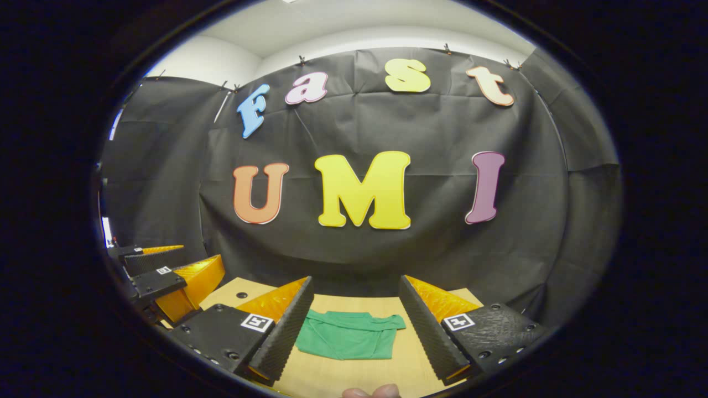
Would the shirt near (348, 334) be more than 300 mm from the camera in this shot? yes
Measured from the camera, is point (464, 156) farther than point (392, 336)? yes
Depth of point (374, 323) from the viewer? A rough figure will do. Answer in a sentence. By my estimate, point (374, 323) is 481 mm from the camera.
